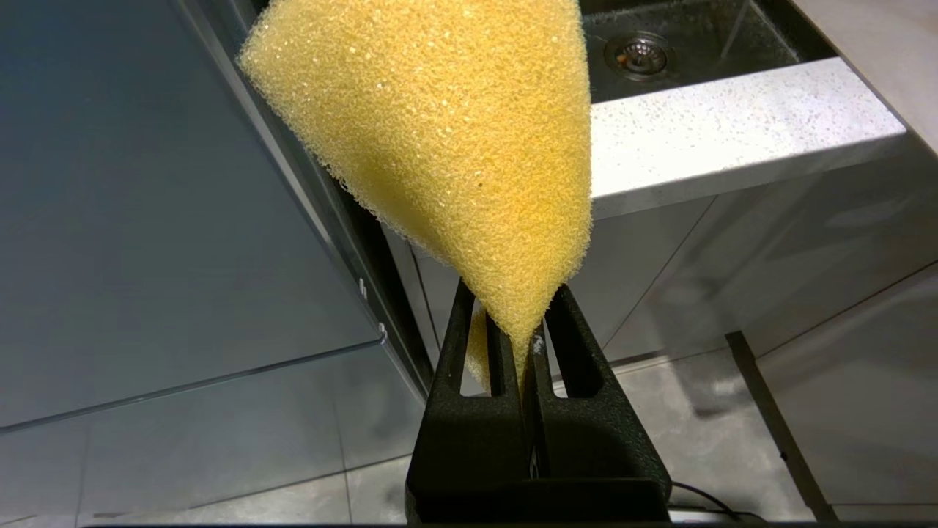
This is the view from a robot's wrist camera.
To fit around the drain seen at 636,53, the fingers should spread 4.1 inches.
